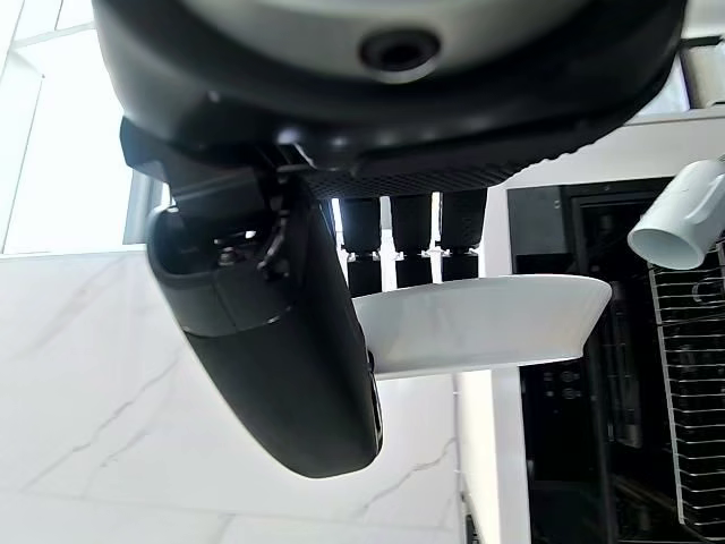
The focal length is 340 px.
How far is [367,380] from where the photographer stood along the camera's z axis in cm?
7.7

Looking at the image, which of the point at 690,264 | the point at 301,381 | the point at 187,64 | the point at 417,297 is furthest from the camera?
the point at 690,264

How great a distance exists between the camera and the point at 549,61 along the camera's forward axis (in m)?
0.041

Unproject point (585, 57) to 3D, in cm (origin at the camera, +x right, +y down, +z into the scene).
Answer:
(2.7, -2.7, 4.1)

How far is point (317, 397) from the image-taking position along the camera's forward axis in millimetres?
68

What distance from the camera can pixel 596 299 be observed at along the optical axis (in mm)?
112

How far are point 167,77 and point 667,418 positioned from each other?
62.3 cm

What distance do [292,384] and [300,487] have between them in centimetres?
103.2

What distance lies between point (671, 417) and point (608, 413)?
0.077m

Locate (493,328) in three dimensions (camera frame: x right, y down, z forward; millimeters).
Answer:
(41, 14, 107)

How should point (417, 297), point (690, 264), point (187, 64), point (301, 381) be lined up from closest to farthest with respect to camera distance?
1. point (187, 64)
2. point (301, 381)
3. point (417, 297)
4. point (690, 264)

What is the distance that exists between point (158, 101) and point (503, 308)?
99 millimetres

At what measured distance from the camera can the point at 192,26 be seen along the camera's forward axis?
0.039 m

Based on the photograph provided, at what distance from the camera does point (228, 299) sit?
0.054 m

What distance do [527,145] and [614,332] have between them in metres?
0.541

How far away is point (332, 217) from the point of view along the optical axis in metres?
0.101

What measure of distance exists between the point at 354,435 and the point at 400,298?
0.046 metres

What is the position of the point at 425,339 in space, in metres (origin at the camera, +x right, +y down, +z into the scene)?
(0.020, 0.017, 0.109)

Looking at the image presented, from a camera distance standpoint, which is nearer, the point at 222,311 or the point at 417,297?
the point at 222,311

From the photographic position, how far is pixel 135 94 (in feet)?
0.149

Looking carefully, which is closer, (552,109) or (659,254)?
(552,109)

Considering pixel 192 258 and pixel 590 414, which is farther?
pixel 590 414

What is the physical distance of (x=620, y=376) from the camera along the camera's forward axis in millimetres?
465
